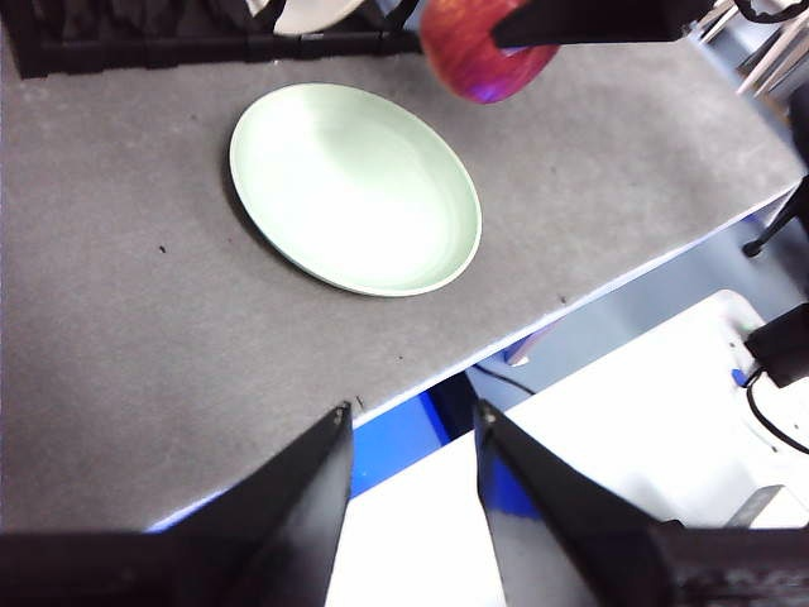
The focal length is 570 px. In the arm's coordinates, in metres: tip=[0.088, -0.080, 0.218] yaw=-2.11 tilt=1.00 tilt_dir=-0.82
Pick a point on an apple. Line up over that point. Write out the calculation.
Apple: at (482, 72)
Spot straight below the gripper: (244, 570)
Gap right in the image ≈ 0.066 m
Gap up in the image ≈ 0.242 m
Image right, in the arm's axes = (cos(yaw), sin(yaw)) = (cos(-2.11), sin(-2.11)) = (-0.513, -0.858)
Image up, in the arm's axes = (-sin(yaw), cos(yaw)) = (0.858, -0.513)
Move = gap right · image right + gap up · image up = 0.066 · (-0.513, -0.858) + 0.242 · (0.858, -0.513) = (0.174, -0.181) m
Goal = tip + move = (0.088, -0.080) + (0.174, -0.181) = (0.262, -0.261) m
Length of the move = √(0.174² + (-0.181)²) = 0.251 m
Already lined up (within 0.02 m)? 0.251 ≥ 0.02, so no
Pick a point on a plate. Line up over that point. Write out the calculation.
Plate: at (346, 182)
Spot straight below the gripper: (244, 570)
Gap right in the image ≈ 0.032 m
Gap up in the image ≈ 0.284 m
Image right, in the arm's axes = (cos(yaw), sin(yaw)) = (cos(-2.11), sin(-2.11)) = (-0.513, -0.858)
Image up, in the arm's axes = (-sin(yaw), cos(yaw)) = (0.858, -0.513)
Move = gap right · image right + gap up · image up = 0.032 · (-0.513, -0.858) + 0.284 · (0.858, -0.513) = (0.227, -0.173) m
Goal = tip + move = (0.088, -0.080) + (0.227, -0.173) = (0.315, -0.253) m
Length of the move = √(0.227² + (-0.173)²) = 0.285 m
Already lined up (within 0.02 m)? 0.285 ≥ 0.02, so no
